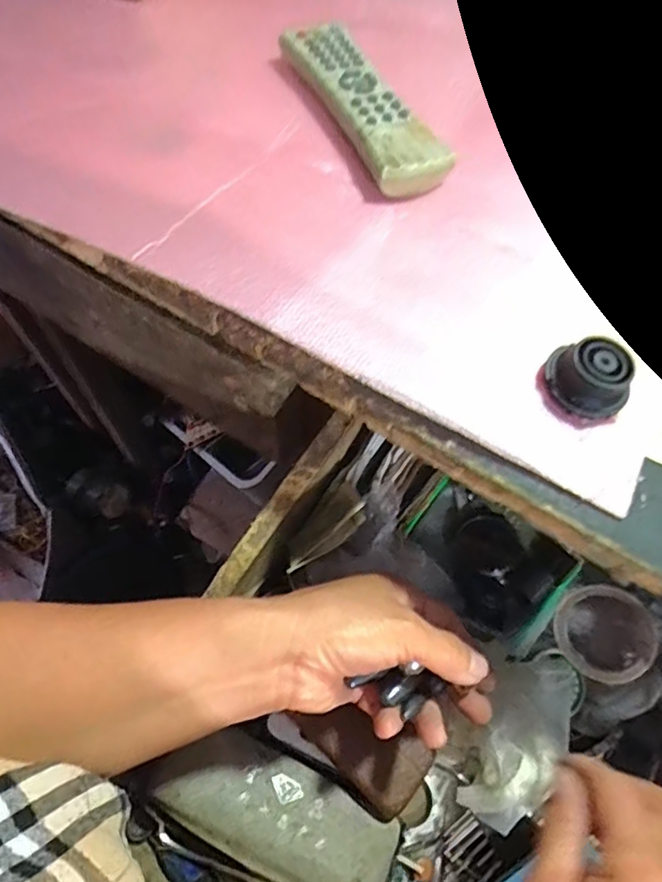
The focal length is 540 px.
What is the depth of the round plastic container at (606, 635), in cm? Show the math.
Edge pixels: (553, 635), (659, 635)
Physical size parallel to the image plane ≈ 7.2 cm
Apparent size = 659 − 553 = 106 px
Distance from the camera = focal length × physical size / apparent size = 540 × 7.2 / 106 = 36.7 cm
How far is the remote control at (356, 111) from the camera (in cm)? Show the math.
Edge pixels: (289, 30), (431, 190)
Physical size parallel to the image plane ≈ 13.8 cm
Apparent size = √((431 − 289)² + (190 − 30)²) = 214 px
Distance from the camera = focal length × physical size / apparent size = 540 × 13.8 / 214 = 34.8 cm
